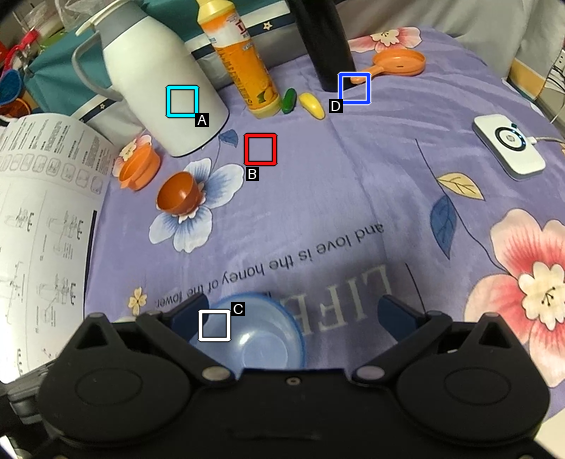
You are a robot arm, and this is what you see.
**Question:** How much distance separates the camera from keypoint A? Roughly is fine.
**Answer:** roughly 365 millimeters

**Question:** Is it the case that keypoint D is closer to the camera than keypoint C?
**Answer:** no

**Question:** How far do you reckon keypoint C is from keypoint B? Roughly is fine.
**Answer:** roughly 254 millimeters

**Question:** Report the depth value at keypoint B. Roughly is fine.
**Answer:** roughly 368 millimeters

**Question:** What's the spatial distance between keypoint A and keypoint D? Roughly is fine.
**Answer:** roughly 279 millimeters

